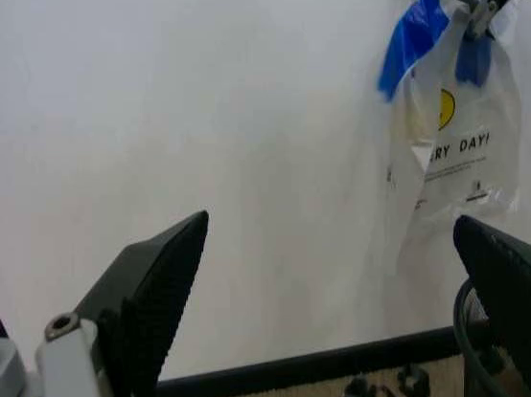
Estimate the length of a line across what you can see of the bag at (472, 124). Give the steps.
True size ≈ 21.4 cm
Edges: (392, 128), (519, 123)
Size in the image = √((519 − 392)² + (128 − 123)²) = 127 px
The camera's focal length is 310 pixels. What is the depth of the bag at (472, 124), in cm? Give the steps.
Depth = focal length × true size / size in the image = 310 × 21.4 / 127 = 52.2 cm
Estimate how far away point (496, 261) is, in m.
0.100
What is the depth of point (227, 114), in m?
0.484
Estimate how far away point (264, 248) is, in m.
0.546
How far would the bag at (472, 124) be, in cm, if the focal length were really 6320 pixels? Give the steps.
Depth = focal length × true size / size in the image = 6320 × 21.4 / 127 = 1064.9 cm
